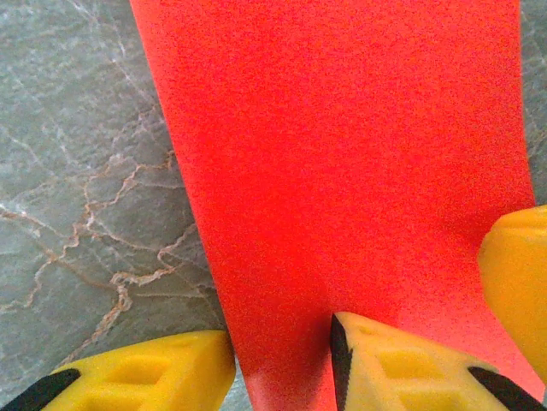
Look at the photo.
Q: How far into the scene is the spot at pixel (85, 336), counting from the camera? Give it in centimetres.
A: It's roughly 8.1 centimetres from the lens.
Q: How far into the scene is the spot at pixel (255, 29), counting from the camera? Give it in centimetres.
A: It's roughly 7.1 centimetres from the lens.
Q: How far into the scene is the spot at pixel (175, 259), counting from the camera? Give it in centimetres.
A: It's roughly 8.1 centimetres from the lens.
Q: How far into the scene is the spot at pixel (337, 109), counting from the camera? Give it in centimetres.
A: It's roughly 7.9 centimetres from the lens.
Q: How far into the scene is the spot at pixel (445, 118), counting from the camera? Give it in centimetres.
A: It's roughly 8.6 centimetres from the lens.
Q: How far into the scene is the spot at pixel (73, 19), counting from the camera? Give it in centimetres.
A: It's roughly 6.6 centimetres from the lens.
